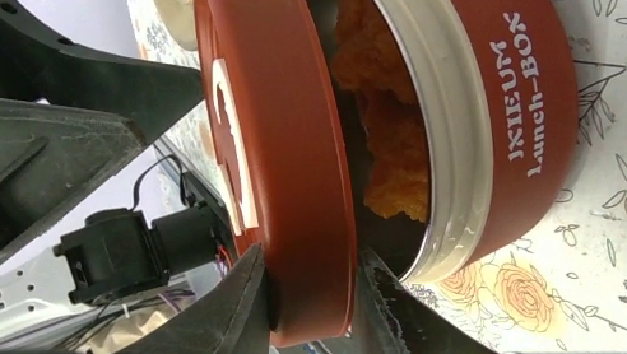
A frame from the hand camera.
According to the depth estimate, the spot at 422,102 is 12.9 centimeters from the camera.
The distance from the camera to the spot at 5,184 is 20.5 centimeters.
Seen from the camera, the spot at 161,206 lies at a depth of 85.6 centimeters.
